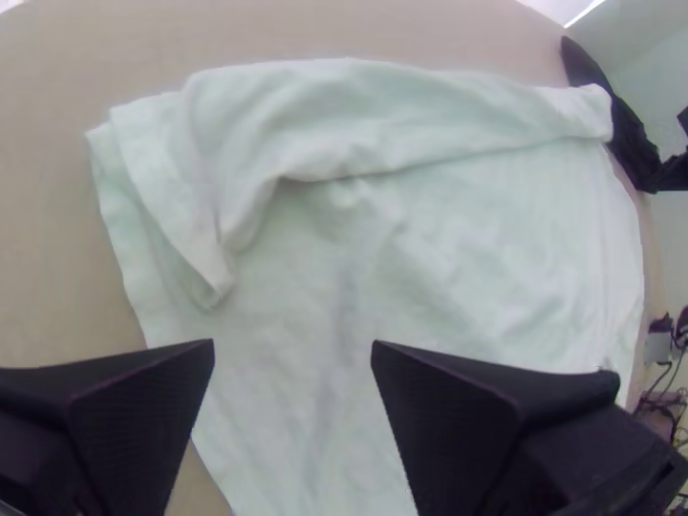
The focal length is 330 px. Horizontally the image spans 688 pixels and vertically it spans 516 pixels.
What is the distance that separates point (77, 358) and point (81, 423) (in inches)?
5.05

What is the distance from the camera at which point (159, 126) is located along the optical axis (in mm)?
152

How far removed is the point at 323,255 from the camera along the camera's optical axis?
182 mm

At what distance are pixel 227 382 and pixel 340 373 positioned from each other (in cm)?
6.2

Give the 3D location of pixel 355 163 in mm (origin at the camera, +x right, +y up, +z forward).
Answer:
(8, 58, 200)

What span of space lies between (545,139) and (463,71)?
121 millimetres

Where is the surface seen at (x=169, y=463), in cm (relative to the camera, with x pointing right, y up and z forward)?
(-4.6, -5.8, 6.9)

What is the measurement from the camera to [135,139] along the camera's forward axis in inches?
5.69

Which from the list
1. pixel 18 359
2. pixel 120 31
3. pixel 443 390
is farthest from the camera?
pixel 120 31

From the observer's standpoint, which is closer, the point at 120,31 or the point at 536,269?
the point at 120,31

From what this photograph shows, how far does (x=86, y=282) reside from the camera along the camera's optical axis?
5.17 inches

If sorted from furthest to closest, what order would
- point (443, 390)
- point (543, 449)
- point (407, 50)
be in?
1. point (407, 50)
2. point (443, 390)
3. point (543, 449)

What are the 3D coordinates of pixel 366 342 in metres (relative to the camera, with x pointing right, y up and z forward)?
(0.014, -0.048, 0.184)

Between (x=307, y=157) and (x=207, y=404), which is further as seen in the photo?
(x=307, y=157)

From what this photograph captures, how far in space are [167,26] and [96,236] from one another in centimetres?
16.3

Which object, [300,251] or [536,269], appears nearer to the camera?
[300,251]

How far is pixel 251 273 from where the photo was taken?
6.55 inches

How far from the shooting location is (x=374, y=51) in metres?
0.230

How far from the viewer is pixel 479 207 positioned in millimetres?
235

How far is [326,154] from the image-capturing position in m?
0.189

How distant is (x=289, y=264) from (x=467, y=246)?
12.9cm

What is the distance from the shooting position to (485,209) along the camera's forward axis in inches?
9.35

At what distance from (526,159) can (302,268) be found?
0.812ft
